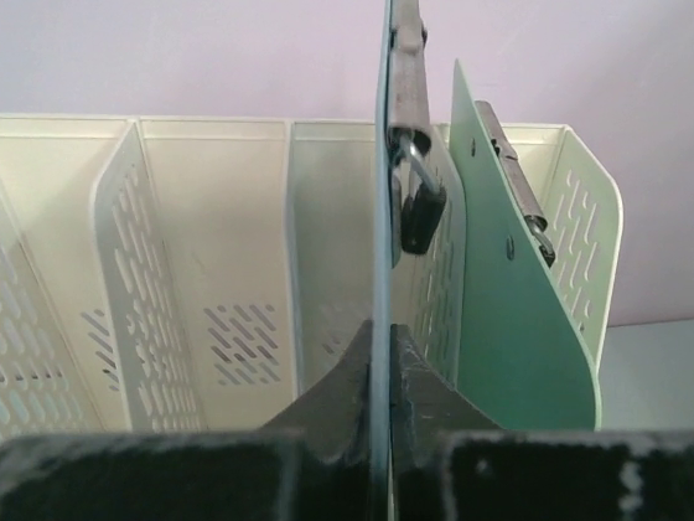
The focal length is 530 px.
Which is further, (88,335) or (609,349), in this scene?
(609,349)

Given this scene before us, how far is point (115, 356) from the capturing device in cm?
25.4

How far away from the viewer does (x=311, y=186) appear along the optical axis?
31.4cm

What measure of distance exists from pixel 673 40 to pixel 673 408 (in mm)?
323

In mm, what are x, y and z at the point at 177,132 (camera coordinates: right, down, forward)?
(-90, -68, 295)

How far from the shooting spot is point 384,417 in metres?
0.09

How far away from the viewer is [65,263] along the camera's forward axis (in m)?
0.34

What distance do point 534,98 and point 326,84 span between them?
0.518 feet

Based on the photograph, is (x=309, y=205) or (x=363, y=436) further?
(x=309, y=205)

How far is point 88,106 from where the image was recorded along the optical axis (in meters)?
0.37

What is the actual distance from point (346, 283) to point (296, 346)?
0.210ft

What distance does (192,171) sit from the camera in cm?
30.9

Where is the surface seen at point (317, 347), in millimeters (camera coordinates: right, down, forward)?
(-21, 65, 399)

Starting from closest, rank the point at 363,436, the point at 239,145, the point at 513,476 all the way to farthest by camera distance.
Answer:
the point at 513,476 < the point at 363,436 < the point at 239,145

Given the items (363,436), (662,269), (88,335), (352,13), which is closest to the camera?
(363,436)

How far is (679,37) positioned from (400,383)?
0.41 m

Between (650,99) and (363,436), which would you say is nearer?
(363,436)

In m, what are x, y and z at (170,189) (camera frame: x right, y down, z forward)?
(-0.100, -0.040, 0.314)

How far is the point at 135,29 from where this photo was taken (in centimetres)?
34.0

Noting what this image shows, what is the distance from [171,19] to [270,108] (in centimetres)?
8.0

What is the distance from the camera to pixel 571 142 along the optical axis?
293 millimetres

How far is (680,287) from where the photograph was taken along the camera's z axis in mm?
547

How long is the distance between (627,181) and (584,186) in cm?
21.6
